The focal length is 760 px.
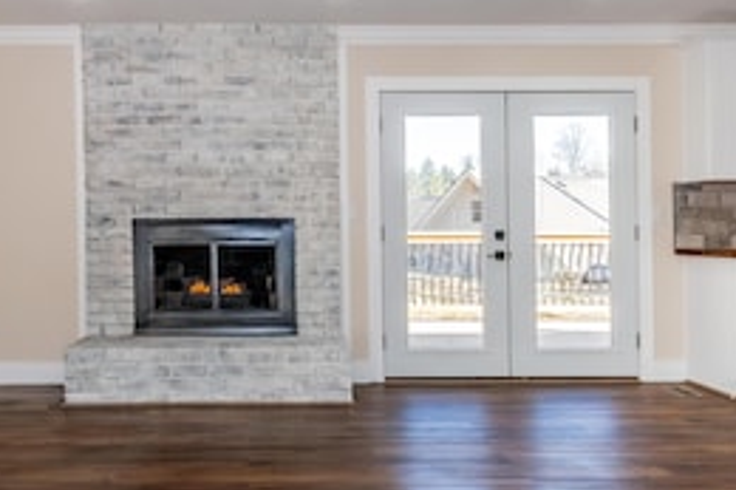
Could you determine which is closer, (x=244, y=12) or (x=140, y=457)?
(x=140, y=457)

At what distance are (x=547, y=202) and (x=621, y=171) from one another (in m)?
0.56

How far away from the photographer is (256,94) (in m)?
5.14

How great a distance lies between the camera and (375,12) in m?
4.80

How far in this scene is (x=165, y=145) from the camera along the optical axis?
509 cm

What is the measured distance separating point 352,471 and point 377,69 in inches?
115

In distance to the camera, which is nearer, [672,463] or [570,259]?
[672,463]

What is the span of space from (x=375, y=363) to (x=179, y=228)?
1.65m

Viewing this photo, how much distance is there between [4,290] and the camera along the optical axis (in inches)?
195

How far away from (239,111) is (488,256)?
1981mm

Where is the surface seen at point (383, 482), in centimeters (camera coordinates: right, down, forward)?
(5, 100, 319)

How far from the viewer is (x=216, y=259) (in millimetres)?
5201

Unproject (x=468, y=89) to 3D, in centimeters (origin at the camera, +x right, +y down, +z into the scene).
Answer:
(65, -106, 529)

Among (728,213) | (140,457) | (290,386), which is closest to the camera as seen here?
(140,457)

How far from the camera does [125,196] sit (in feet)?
16.6

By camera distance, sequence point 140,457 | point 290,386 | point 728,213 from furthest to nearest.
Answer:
1. point 728,213
2. point 290,386
3. point 140,457

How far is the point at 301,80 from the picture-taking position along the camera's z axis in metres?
5.16

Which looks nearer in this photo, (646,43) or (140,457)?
(140,457)

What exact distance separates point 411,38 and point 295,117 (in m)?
0.95

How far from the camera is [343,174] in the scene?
523 centimetres

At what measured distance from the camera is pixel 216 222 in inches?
203

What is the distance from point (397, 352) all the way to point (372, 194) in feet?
3.67

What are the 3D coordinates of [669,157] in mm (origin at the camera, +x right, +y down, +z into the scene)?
(2034, -601, 5457)
